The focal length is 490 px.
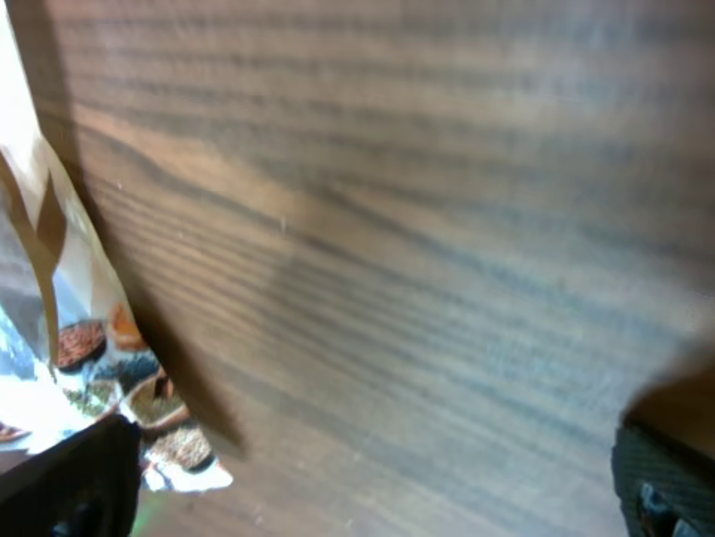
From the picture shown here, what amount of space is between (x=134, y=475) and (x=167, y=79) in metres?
0.09

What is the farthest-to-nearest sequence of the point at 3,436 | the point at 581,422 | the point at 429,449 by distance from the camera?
the point at 3,436
the point at 429,449
the point at 581,422

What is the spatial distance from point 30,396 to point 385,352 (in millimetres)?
110

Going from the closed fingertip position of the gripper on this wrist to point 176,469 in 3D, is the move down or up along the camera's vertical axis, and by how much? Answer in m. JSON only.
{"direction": "down", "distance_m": 0.032}

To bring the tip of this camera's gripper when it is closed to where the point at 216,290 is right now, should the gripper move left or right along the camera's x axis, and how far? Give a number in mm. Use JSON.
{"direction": "left", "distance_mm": 46}

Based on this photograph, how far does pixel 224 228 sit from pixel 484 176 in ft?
0.23

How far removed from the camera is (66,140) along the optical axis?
144 mm

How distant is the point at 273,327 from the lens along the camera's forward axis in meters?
0.14

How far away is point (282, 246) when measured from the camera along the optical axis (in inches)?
4.66

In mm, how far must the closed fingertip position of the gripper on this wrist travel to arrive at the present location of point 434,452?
36

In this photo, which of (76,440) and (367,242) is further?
(367,242)

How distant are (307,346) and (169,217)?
0.171ft

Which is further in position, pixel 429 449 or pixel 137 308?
pixel 137 308

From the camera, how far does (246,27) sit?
0.10m

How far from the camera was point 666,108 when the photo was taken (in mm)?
65

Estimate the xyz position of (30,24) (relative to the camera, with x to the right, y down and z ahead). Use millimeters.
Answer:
(-83, -62, 128)

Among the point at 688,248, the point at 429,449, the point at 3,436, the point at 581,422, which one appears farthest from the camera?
the point at 3,436

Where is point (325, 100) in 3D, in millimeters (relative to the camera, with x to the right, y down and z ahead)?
(-6, -32, 93)

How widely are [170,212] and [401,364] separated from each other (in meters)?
0.07

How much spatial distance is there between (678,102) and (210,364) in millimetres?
145

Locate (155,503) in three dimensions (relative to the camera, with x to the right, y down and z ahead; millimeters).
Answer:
(-104, 122, 256)

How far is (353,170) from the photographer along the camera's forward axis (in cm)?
9.8

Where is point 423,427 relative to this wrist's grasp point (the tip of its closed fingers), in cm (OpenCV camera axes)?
(1.1, 0.6, 2.8)

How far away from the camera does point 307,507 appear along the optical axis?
0.574 ft

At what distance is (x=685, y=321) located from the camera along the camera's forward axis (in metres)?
0.08

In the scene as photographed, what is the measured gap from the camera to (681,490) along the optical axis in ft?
0.23

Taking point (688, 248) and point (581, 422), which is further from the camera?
point (581, 422)
